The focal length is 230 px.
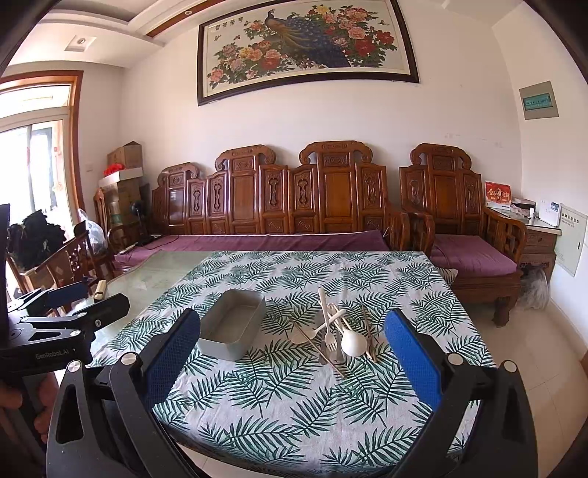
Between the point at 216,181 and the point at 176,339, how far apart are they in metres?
1.83

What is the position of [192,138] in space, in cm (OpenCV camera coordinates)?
(-89.3, -97.4, 169.7)

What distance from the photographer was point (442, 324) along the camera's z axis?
45.1 centimetres

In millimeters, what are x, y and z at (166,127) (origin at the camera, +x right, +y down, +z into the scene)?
(-1219, -1169, 1706)

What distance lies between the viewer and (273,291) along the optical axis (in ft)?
2.26

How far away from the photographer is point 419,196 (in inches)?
54.07

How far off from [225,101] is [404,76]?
1.43 m

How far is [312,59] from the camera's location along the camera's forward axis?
1256mm

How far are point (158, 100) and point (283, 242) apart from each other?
195.8cm

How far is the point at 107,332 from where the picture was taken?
0.48 meters

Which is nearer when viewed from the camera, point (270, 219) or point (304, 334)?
point (304, 334)

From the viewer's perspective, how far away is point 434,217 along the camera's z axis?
1352 mm

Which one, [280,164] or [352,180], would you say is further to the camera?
[280,164]

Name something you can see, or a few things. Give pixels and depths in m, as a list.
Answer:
- leaf-print tablecloth [294,397]: 0.337 m
- empty grey metal tray [232,326]: 0.539 m

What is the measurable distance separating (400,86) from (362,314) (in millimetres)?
1620

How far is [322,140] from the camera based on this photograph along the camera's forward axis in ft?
4.91

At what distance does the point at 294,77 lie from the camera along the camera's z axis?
4.407 ft

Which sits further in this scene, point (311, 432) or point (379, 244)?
point (379, 244)
